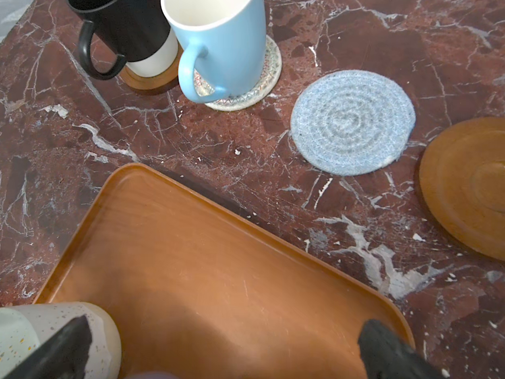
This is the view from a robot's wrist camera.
To aim the arm at the black cup at pixel (130,7), jog it 8.1 cm left and 10.3 cm up.
Depth-wise, along the approach, the black cup at pixel (130,7) lies in front of the fingers by 23.5 cm.
The fingertips lie closer to one of the blue-grey coaster at pixel (352,120) and the tray at pixel (229,310): the tray.
The end effector reaches the light blue mug at pixel (213,9) with its fingertips after moving 0.3 cm left, 10.3 cm up and 24.6 cm forward.
The distance from the fingertips to the cream coaster at pixel (234,103) is 24.0 cm.
